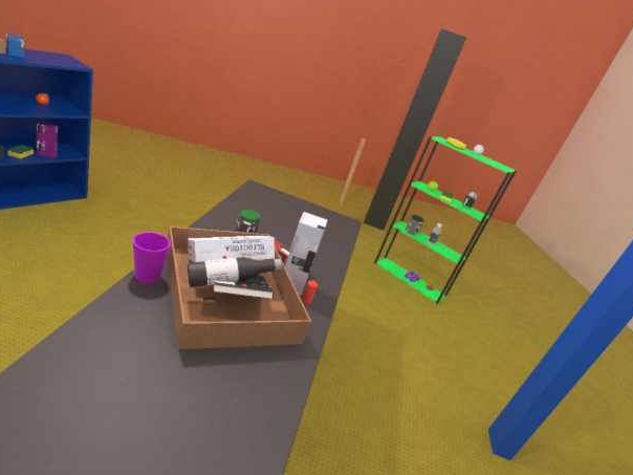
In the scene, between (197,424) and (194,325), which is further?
(194,325)

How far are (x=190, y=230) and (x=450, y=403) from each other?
150.7 cm

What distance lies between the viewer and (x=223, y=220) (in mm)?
1456

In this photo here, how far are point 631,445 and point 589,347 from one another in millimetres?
1099

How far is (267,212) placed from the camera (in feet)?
5.313

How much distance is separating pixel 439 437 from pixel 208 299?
4.219ft

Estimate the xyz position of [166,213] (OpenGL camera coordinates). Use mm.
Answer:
(-982, 156, -2704)

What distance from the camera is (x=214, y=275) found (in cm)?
99.9

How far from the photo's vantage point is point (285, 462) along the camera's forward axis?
2.458ft

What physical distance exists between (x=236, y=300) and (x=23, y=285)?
1.286 m

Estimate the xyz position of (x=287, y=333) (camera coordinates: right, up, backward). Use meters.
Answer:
(-0.070, -0.232, -0.996)

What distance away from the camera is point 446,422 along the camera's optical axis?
6.130ft

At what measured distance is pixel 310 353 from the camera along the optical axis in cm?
101.3

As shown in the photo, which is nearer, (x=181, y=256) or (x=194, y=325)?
(x=194, y=325)

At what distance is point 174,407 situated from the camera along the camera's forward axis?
0.778 m

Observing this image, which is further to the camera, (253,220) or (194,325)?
(253,220)

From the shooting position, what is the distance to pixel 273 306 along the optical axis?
1122mm
